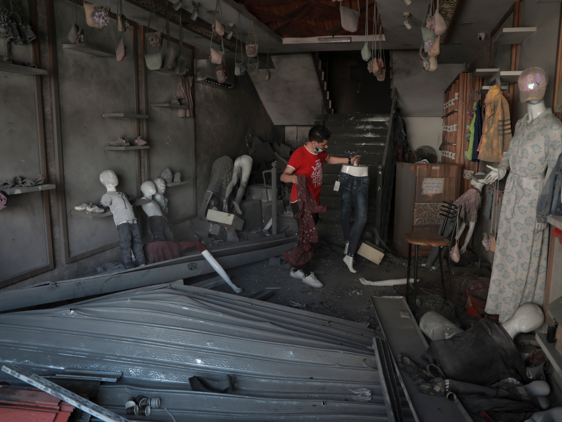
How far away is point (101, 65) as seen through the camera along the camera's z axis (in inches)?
183

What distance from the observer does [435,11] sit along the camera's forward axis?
11.9 feet

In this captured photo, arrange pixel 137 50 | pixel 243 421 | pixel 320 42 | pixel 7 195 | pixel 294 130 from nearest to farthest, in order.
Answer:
pixel 243 421 < pixel 7 195 < pixel 137 50 < pixel 320 42 < pixel 294 130

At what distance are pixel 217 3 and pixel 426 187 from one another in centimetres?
344

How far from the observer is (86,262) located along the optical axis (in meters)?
4.64

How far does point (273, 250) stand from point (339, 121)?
4011mm

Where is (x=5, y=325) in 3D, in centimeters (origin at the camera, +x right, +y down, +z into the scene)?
(-189, 78, 283)

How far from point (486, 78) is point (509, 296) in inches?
123

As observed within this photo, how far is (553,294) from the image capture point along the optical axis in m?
2.70

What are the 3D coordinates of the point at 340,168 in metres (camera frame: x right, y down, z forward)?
(1.11, -0.79, 7.52)

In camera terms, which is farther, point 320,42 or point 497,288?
point 320,42

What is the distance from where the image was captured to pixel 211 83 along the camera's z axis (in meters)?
6.72

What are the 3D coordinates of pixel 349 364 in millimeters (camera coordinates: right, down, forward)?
(440, 982, 2574)

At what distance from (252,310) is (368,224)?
3.42m

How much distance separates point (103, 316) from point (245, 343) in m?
1.05

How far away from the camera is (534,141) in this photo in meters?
2.69

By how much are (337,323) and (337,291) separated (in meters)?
1.18

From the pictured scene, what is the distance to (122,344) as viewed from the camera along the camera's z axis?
2.75 m

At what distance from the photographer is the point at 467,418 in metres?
2.08

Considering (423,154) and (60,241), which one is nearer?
(60,241)

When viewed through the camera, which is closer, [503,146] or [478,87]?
[503,146]

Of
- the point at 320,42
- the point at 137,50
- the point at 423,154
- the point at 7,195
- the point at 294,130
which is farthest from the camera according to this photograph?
the point at 294,130

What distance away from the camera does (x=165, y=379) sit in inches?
104
